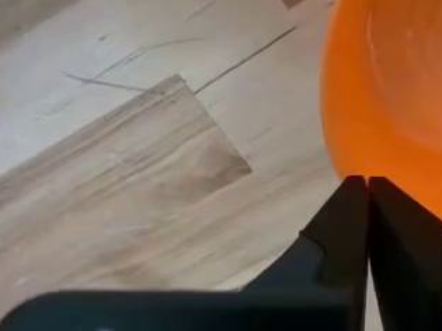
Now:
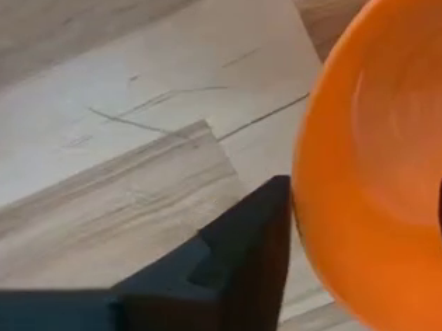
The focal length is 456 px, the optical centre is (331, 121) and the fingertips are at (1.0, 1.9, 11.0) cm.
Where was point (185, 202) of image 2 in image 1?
[171, 157]
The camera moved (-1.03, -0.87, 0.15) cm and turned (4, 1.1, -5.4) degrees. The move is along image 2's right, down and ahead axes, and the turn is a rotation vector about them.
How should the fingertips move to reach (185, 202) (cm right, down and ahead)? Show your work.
Match in image 1: (171, 157)
Lens distortion: small
With the camera's turn undone = (171, 157) rotated by (-4, -1.1, 5.4) degrees = (156, 174)
Shift in x = 156 − 185 = -29 px
Pixels from centre = 156 − 331 = -175 px
Depth = (focal length × move right − pixels from centre × move ahead) ÷ shift = (456 × (-1.03) − (-175) × 0.15) ÷ (-29) = (-469.68 − (-26.25)) ÷ (-29) = -443.43 ÷ (-29) = 15.3 cm
Right of the camera = (x − centre x) × depth ÷ focal length = (185 − 331) × 15.3 ÷ 456 = -4.9 cm
Down from the camera = (y − centre y) × depth ÷ focal length = (202 − 121) × 15.3 ÷ 456 = 2.7 cm
From the fingertips = (right, down, depth) − fingertips = (-4.9, 2.7, 15.3) − (1.0, 1.9, 11.0) = (-5.9, 0.8, 4.3) cm
Would the fingertips close on that exact spot? no
